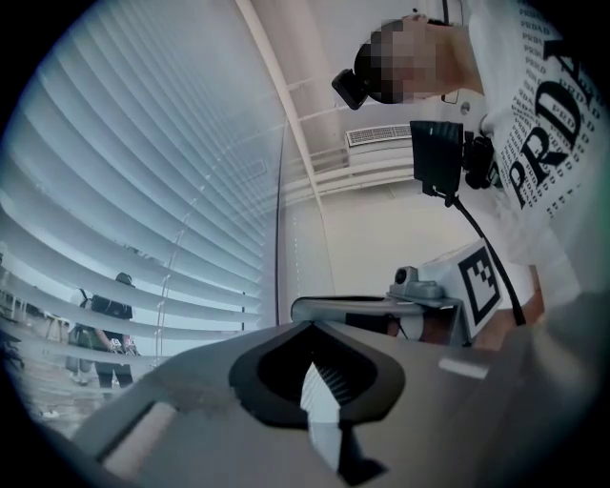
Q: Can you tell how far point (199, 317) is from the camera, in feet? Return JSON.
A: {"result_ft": 0.4}
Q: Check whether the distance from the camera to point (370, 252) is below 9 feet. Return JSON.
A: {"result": true}
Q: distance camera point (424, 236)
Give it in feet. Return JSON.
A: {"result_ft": 4.8}
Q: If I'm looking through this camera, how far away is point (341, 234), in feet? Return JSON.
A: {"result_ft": 5.8}
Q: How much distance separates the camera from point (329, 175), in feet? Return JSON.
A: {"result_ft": 5.4}
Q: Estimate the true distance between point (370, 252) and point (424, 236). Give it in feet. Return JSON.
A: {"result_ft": 2.4}
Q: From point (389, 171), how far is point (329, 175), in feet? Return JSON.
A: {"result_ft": 2.5}
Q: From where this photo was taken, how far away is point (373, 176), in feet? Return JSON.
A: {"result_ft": 5.1}
